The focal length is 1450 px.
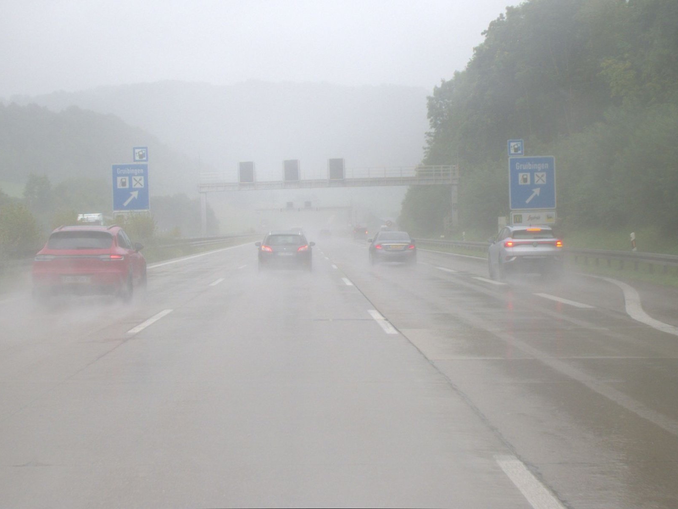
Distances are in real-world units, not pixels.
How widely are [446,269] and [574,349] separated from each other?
7.99 metres

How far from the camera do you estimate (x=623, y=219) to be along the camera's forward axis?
252 ft

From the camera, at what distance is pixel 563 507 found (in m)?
7.87

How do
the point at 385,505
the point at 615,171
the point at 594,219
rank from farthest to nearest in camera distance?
the point at 594,219, the point at 615,171, the point at 385,505

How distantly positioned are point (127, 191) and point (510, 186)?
67.0 ft

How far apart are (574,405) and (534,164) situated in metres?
12.9

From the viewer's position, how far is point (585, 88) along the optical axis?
76625 mm

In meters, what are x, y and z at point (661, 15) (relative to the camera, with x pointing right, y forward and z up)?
(14.95, 67.57, 10.99)

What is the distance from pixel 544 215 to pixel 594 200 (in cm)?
274

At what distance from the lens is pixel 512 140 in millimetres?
77330

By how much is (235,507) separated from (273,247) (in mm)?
38324

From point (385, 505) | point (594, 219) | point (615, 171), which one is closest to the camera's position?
point (385, 505)

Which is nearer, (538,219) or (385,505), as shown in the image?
(385,505)

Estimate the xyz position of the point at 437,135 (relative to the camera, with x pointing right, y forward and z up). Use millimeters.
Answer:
(5264, 77749, 6315)

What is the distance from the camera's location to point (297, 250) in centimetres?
4608

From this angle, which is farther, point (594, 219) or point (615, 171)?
point (594, 219)

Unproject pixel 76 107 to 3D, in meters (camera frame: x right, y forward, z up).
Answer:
(-13.88, 76.58, 7.69)

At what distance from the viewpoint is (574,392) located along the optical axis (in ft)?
252

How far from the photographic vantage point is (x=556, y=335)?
77.4 metres

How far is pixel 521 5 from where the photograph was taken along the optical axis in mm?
76559

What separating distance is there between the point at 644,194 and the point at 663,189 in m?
1.72

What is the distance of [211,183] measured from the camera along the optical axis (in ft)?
255

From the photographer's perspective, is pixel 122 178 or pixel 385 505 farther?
pixel 122 178
